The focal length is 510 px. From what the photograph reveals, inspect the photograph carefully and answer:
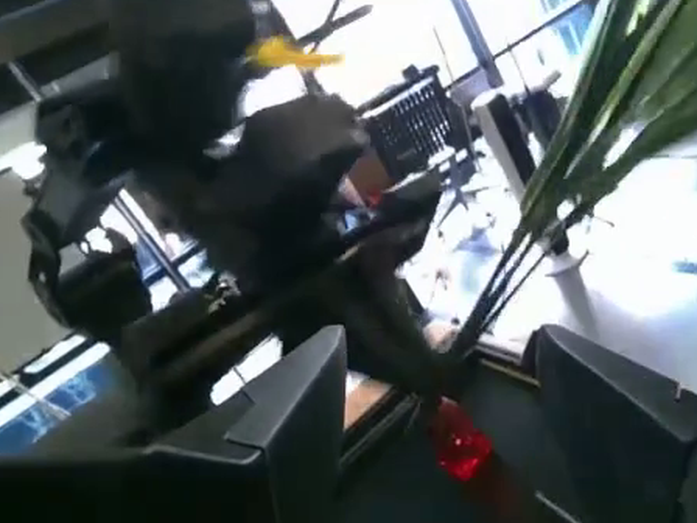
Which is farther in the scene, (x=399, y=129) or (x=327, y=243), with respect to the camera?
(x=399, y=129)

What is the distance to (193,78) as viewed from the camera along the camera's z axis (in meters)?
0.229

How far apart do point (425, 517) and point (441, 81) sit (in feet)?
7.726

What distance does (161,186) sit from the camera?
0.282 meters

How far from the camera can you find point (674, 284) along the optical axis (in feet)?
6.405

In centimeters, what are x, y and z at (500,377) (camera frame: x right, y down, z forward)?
(21.3, 16.2, 68.6)

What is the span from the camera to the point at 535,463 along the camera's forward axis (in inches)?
20.82

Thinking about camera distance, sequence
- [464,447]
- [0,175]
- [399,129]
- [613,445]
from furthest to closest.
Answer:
[0,175]
[399,129]
[464,447]
[613,445]

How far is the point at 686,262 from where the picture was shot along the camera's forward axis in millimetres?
2016

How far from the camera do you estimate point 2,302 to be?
2.786 meters

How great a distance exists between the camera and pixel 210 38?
22.1cm

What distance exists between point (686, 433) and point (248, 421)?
5.5 centimetres

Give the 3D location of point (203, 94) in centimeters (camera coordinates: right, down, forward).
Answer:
(-6.5, -7.5, 23.5)

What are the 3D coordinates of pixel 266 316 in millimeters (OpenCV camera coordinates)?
(-35, 25, 230)

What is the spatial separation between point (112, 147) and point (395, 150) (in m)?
2.239

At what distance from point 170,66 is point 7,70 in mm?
3447

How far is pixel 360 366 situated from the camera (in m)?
0.242

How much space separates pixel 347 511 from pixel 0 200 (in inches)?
111.77

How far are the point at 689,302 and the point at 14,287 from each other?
3195mm

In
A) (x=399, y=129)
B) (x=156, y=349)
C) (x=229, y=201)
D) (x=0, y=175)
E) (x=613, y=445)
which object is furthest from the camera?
(x=0, y=175)

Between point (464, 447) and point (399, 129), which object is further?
point (399, 129)

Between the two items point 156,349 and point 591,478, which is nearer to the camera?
point 591,478

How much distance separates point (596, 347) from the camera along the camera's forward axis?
8.7cm
